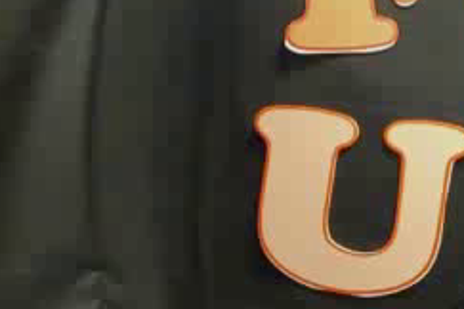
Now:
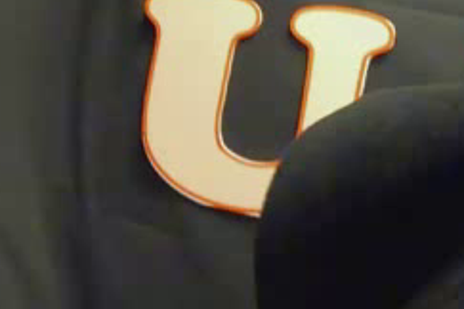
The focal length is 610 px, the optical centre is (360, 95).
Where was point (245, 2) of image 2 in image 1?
[343, 118]
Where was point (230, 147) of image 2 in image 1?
[336, 241]
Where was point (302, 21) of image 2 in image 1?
[394, 133]
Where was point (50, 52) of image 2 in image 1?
[169, 159]
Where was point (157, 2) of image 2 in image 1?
[265, 119]
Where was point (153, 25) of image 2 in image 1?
[263, 139]
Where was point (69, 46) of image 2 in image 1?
[186, 154]
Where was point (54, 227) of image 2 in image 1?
out of view
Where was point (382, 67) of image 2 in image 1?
out of view
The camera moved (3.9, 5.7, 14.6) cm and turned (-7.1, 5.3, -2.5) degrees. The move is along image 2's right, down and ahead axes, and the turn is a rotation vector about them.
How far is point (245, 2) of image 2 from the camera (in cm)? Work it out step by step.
Same point in image 1: (343, 118)
Lens distortion: too large to triangulate
Depth by eye ≈ 78.0 cm
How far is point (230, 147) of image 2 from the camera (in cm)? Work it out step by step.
Same point in image 1: (336, 241)
Lens distortion: too large to triangulate
Depth by eye ≈ 75.9 cm
